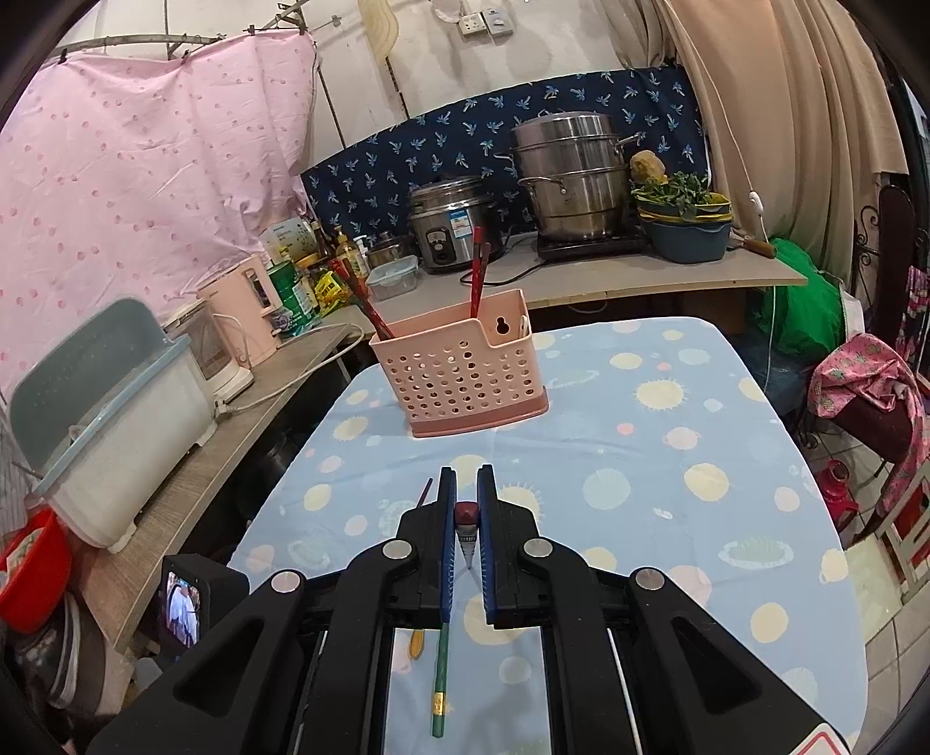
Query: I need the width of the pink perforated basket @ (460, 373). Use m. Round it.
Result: 0.18
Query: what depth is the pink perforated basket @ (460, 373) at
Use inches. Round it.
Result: 16
